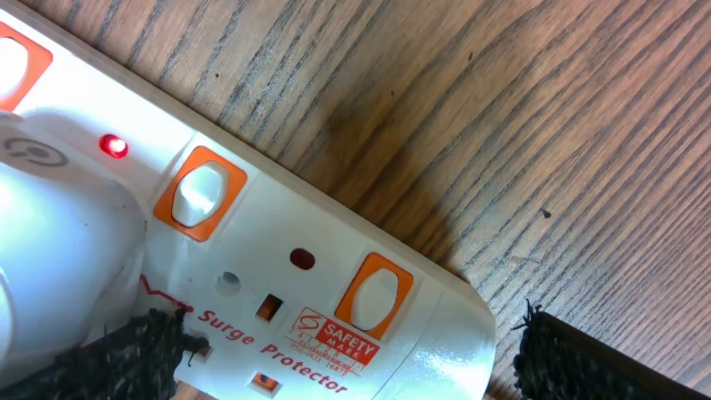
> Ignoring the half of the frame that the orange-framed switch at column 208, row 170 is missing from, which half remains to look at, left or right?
left
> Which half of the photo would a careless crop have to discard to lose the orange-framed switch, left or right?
left
